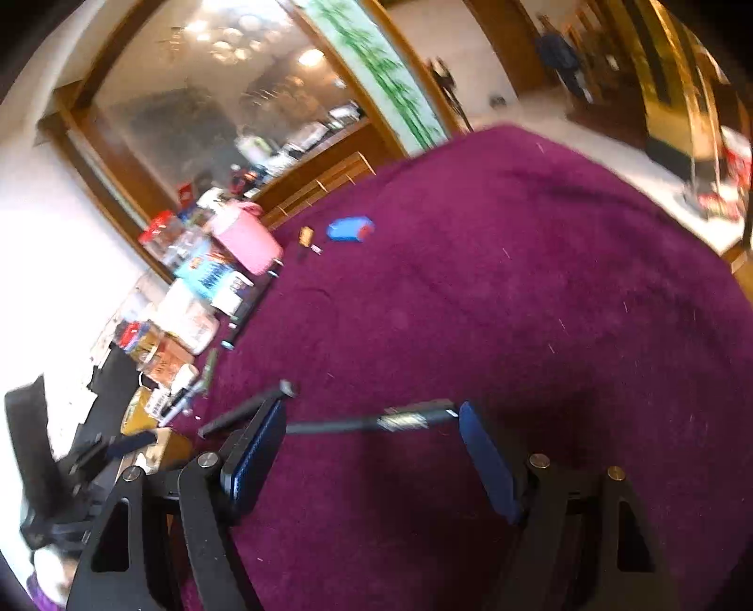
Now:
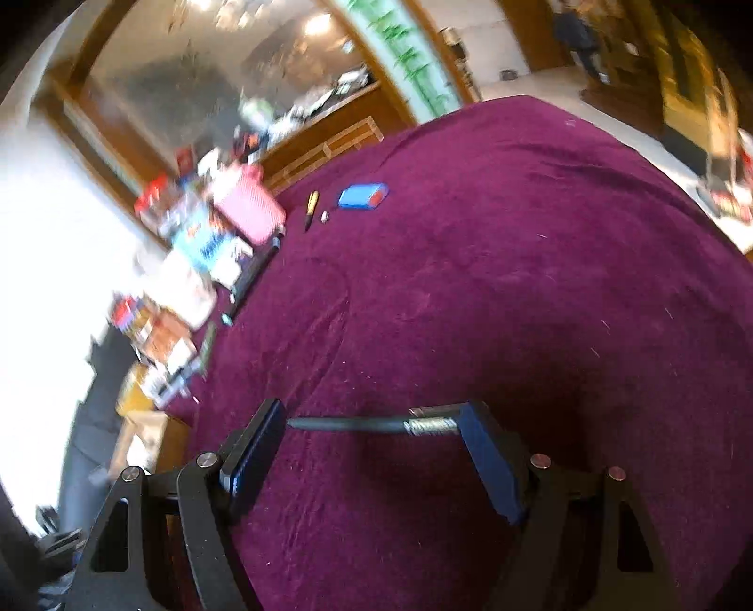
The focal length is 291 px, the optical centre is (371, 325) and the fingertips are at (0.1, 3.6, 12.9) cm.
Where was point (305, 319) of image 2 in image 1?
[298, 342]
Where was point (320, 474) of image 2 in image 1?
[316, 476]
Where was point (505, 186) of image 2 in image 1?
[479, 212]
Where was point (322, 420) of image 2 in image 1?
[319, 426]
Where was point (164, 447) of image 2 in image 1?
[166, 461]
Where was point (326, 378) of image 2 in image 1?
[318, 392]
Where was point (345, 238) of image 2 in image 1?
[335, 267]
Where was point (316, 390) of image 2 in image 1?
[309, 402]
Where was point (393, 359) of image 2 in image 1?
[376, 371]
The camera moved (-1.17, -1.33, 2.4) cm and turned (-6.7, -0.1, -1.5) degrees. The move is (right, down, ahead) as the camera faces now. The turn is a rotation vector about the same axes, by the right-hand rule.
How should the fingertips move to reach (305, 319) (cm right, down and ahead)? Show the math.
Same point in image 1: (298, 342)
Lens distortion: small
Without the rotation = (298, 342) rotated by (6.7, 0.1, 1.5) degrees = (299, 306)
Shift in y = 306 − 319 = -13 px
Pixels from centre = 306 − 325 = -19 px
Depth = (focal length × move down − pixels from centre × move ahead) ÷ shift = (291 × (-1.33) − (-19) × 2.4) ÷ (-13) = (-387.03 − (-45.6)) ÷ (-13) = -341.43 ÷ (-13) = 26.3 cm
Right of the camera = (x − centre x) × depth ÷ focal length = (305 − 371) × 26.3 ÷ 291 = -6.0 cm
Down from the camera = (y − centre y) × depth ÷ focal length = (319 − 325) × 26.3 ÷ 291 = -0.5 cm
From the fingertips = (right, down, depth) − fingertips = (-6.0, -0.5, 26.3) − (0.1, 3.6, 12.9) = (-6.1, -4.1, 13.4) cm
If I closed now, would that point be between the fingertips? no
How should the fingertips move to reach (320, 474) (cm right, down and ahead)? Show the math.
Same point in image 1: (316, 476)
Lens distortion: significant, but it mostly cancels in the depth
Without the rotation = (316, 476) rotated by (6.7, 0.1, 1.5) degrees = (316, 434)
Shift in y = 434 − 474 = -40 px
Pixels from centre = 434 − 325 = 109 px
Depth = (focal length × move down − pixels from centre × move ahead) ÷ shift = (291 × (-1.33) − 109 × 2.4) ÷ (-40) = (-387.03 − 261.6) ÷ (-40) = -648.63 ÷ (-40) = 16.2 cm
Right of the camera ≈ -3.2 cm
Down from the camera ≈ 9.3 cm
From the fingertips = (right, down, depth) − fingertips = (-3.2, 9.3, 16.2) − (0.1, 3.6, 12.9) = (-3.3, 5.7, 3.3) cm
If I closed now, would that point be between the fingertips? no
